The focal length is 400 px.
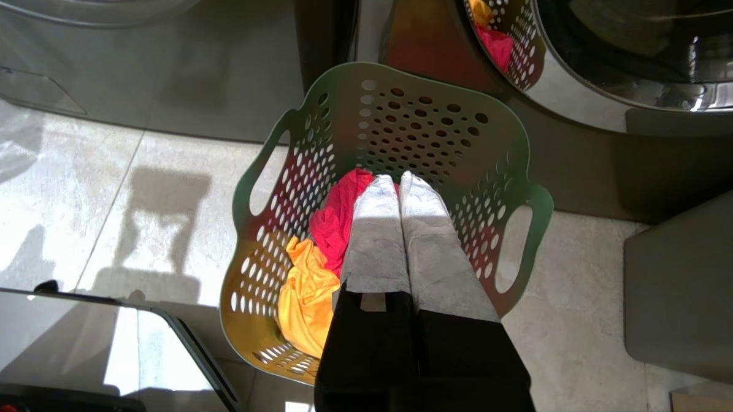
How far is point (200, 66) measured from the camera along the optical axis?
1.871 ft

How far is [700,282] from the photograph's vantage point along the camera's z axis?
1.859 feet

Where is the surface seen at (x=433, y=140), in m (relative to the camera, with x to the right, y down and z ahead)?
(0.101, -0.099, 0.601)

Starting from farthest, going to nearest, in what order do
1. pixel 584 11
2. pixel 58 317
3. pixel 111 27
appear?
1. pixel 111 27
2. pixel 58 317
3. pixel 584 11

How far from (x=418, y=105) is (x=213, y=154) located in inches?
17.08

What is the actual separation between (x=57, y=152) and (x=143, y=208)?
0.209 metres

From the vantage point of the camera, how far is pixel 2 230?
69.3 centimetres

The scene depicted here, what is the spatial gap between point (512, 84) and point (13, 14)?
0.642 m

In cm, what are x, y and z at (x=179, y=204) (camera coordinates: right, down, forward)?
(-34.4, -0.4, 73.2)

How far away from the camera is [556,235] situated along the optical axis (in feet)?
2.529

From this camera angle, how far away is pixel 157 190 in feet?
2.418

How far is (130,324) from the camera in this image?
1.425 feet

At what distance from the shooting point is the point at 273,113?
2.195ft

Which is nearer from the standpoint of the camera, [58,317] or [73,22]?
[58,317]

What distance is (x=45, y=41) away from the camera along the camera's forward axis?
0.556 m

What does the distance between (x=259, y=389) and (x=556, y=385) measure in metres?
0.494

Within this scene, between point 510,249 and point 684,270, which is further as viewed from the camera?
point 510,249

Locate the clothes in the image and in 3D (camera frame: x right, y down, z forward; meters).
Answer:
[333,225], at (-0.048, 0.028, 0.590)
